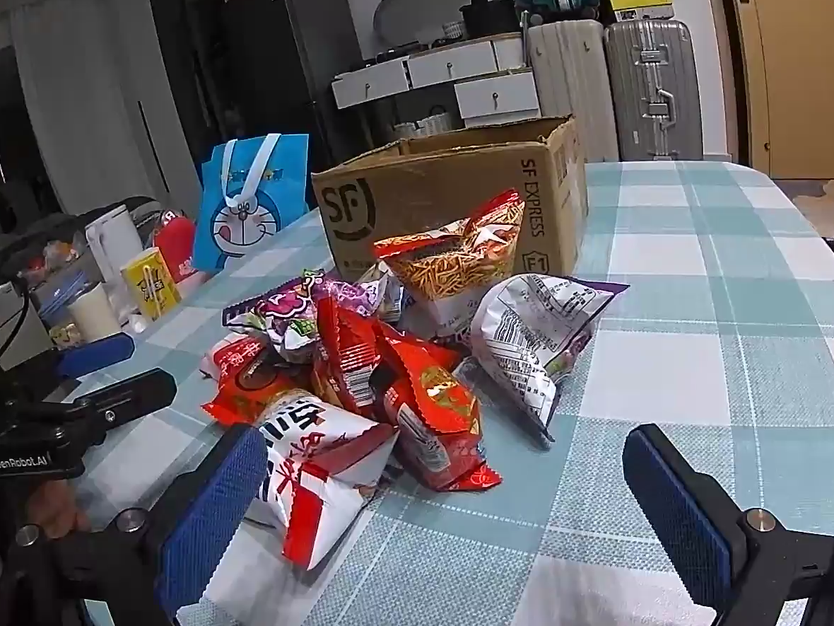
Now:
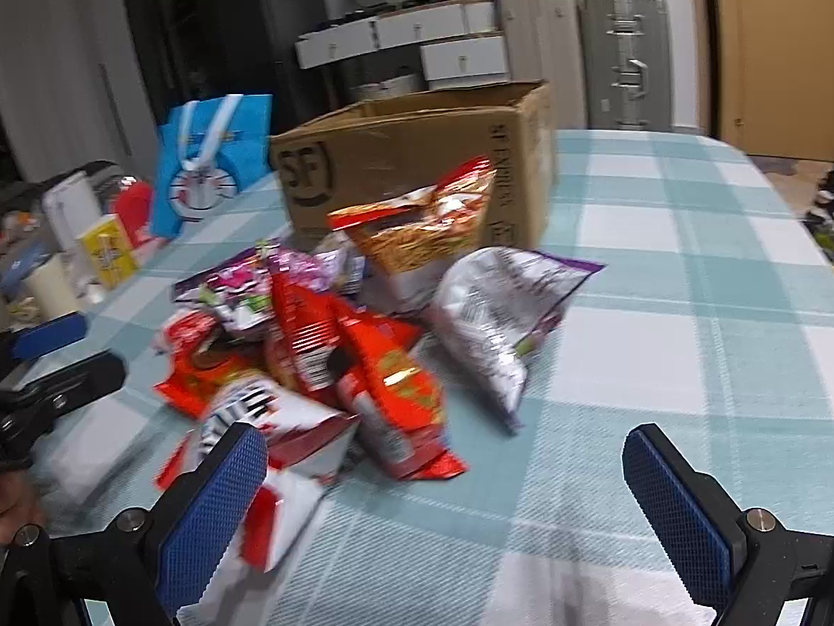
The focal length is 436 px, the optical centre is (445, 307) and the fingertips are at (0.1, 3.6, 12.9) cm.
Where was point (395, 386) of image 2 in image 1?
[433, 398]
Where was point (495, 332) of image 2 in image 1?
[527, 352]
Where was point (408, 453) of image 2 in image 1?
[445, 462]
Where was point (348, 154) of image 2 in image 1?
[388, 190]
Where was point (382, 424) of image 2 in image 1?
[421, 432]
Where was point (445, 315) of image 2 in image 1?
[481, 337]
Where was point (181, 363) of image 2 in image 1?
[228, 385]
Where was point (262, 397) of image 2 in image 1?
[308, 411]
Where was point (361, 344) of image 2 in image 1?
[402, 360]
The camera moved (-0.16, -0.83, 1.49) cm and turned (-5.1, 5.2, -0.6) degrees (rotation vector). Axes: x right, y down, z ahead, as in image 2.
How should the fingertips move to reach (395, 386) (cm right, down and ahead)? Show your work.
Match in image 1: (433, 398)
Lens distortion: small
With the camera's turn undone = (433, 398) rotated by (5.1, -5.2, 0.6) degrees = (393, 358)
Parallax in y = 358 - 386 = -28 px
Pixels from centre = 358 - 307 = 51 px
Depth = (focal length · move down - pixels from centre · move ahead) / parallax = (436 · (-0.83) - 51 · 1.49) / (-28) = (-361.88 - 75.99) / (-28) = -437.87 / (-28) = 15.6 cm
Right of the camera = (x - centre x) · depth / focal length = (395 - 445) · 15.6 / 436 = -1.8 cm
Down from the camera = (y - centre y) · depth / focal length = (386 - 307) · 15.6 / 436 = 2.8 cm
From the fingertips = (right, down, depth) - fingertips = (-1.8, 2.8, 15.6) - (0.1, 3.6, 12.9) = (-1.9, -0.8, 2.7) cm
If I closed now, would that point be between the fingertips? no
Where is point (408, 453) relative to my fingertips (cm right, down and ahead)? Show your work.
Match in image 1: (445, 462)
Lens distortion: small
With the camera's turn undone = (445, 462) rotated by (5.1, -5.2, 0.6) degrees = (404, 420)
Parallax in y = 420 - 453 = -33 px
Pixels from centre = 420 - 307 = 113 px
Depth = (focal length · move down - pixels from centre · move ahead) / parallax = (436 · (-0.83) - 113 · 1.49) / (-33) = (-361.88 - 168.37) / (-33) = -530.25 / (-33) = 16.1 cm
Right of the camera ≈ -1.4 cm
Down from the camera ≈ 5.6 cm
From the fingertips = (right, down, depth) - fingertips = (-1.4, 5.6, 16.1) - (0.1, 3.6, 12.9) = (-1.5, 2.0, 3.2) cm
If I closed now, would that point be between the fingertips? no
